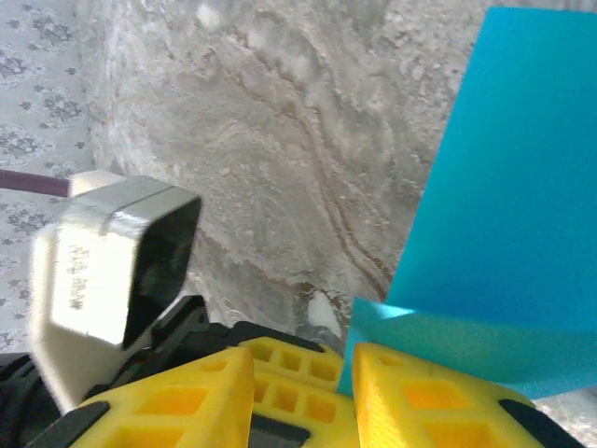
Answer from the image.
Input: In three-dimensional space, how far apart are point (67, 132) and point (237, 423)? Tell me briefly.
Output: Around 644 mm, point to point.
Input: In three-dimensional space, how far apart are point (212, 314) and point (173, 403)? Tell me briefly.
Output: Around 194 mm, point to point.
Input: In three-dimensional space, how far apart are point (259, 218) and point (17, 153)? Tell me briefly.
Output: Around 540 mm, point to point.
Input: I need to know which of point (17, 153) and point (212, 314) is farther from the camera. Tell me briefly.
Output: Farther: point (17, 153)
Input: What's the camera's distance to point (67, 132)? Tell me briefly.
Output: Close to 576 mm.
